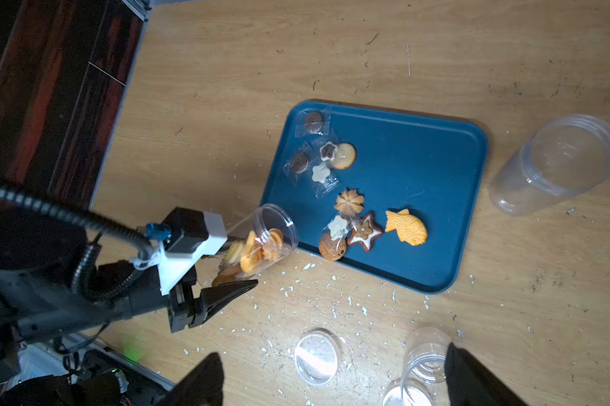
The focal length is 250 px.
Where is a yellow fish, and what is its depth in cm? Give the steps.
Location: (411, 229)
Edges: (386, 214), (426, 238)
Size in the image = √((426 - 386)² + (238 - 214)²) = 47 px
True size ≈ 6.0 cm
Distance = focal length · true size / size in the image = 250 · 6.0 / 47 = 31.9 cm
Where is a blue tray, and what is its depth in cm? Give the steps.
Location: (418, 166)
Edges: (273, 164), (471, 214)
Size in the image = √((471 - 273)² + (214 - 164)²) = 204 px
True size ≈ 30.8 cm
Distance = focal length · true size / size in the image = 250 · 30.8 / 204 = 37.7 cm
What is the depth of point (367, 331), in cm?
34.5
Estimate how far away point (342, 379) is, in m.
0.345
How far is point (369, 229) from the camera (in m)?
0.346
